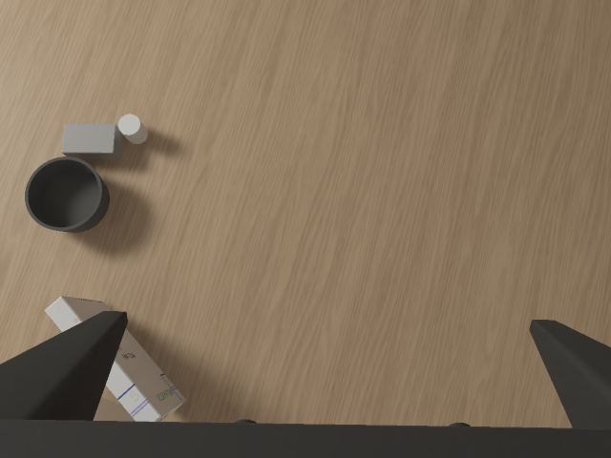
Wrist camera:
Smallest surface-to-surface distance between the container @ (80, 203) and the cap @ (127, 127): 4 cm
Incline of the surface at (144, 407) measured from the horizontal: 1°
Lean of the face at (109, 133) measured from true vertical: 89°
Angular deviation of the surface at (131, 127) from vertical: 89°
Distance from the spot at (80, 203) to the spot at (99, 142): 5 cm
